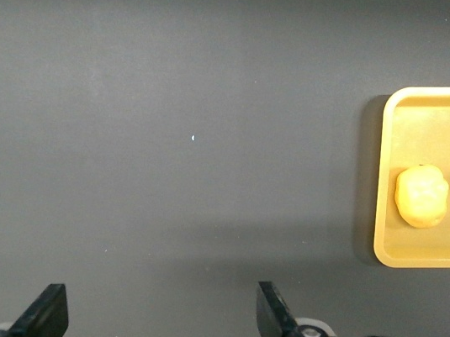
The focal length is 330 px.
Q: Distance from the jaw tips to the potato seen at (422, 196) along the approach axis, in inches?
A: 11.3
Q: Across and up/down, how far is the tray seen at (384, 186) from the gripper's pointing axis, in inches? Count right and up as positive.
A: (11.8, 1.1)
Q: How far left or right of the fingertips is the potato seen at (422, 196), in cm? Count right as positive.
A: 34.1
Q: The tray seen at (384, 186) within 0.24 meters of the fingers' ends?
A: Nope
